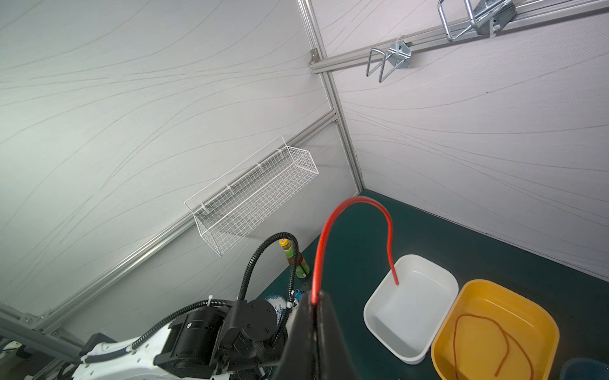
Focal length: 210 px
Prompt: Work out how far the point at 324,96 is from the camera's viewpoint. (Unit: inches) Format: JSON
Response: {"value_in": 33.2}

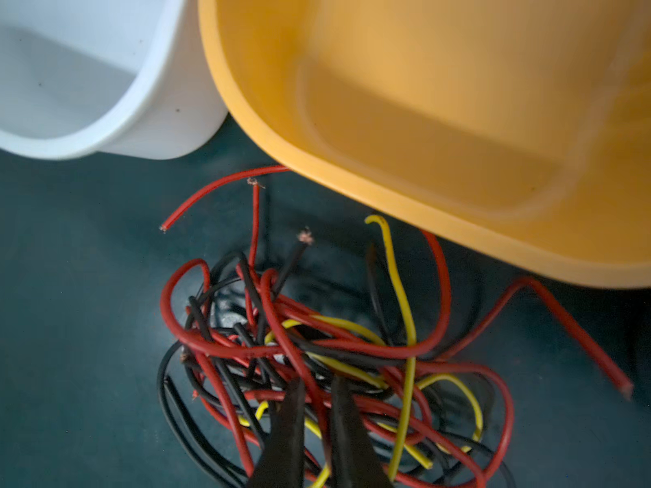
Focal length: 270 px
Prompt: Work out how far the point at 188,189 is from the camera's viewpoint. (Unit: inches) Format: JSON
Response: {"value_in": 6.0}

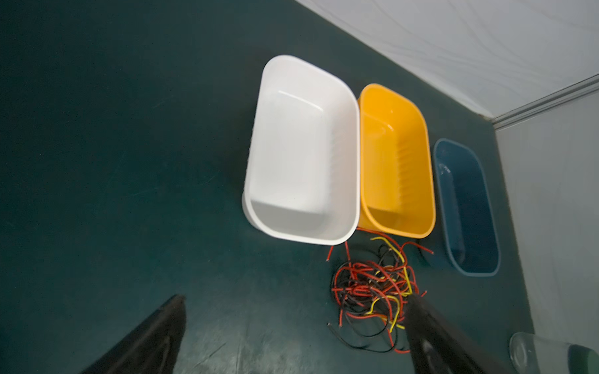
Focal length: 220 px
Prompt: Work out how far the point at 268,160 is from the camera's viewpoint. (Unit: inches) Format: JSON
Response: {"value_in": 13.3}

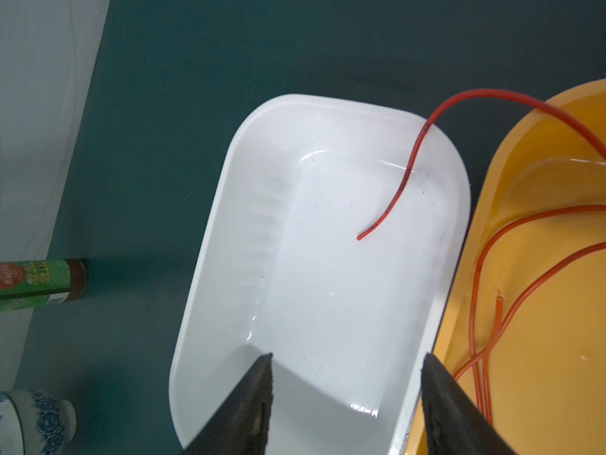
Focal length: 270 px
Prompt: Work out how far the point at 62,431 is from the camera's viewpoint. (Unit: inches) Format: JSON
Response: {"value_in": 14.8}

